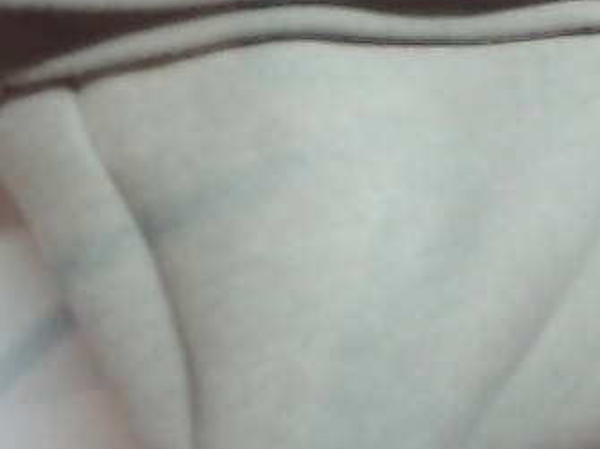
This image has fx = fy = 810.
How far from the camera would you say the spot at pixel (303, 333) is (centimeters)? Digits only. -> 10.5
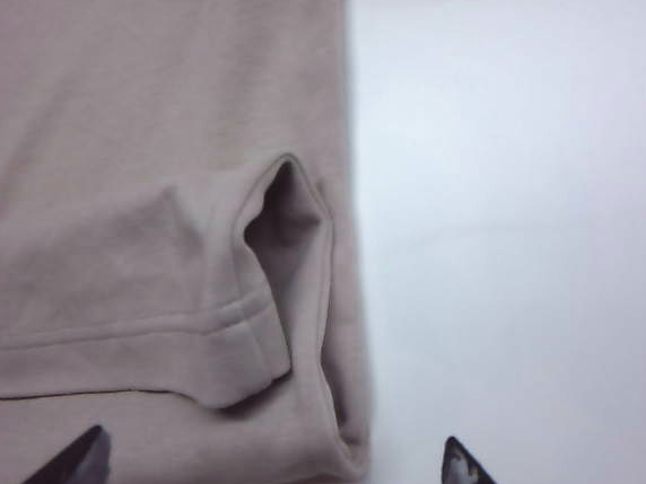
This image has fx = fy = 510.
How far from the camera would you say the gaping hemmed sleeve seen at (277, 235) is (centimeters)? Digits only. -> 16.6
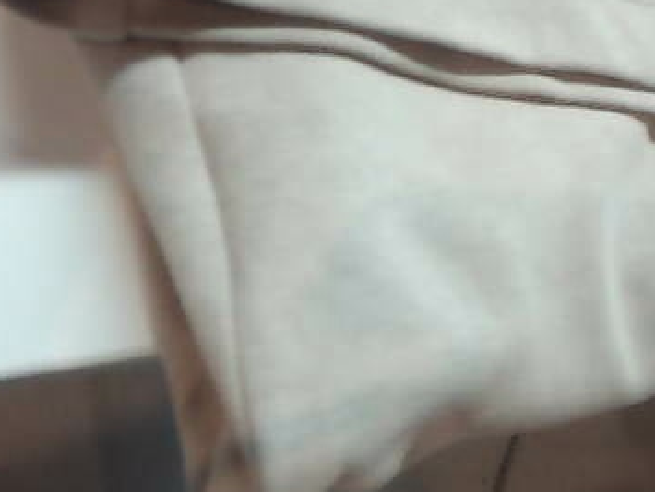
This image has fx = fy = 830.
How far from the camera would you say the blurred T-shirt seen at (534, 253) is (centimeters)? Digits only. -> 15.7
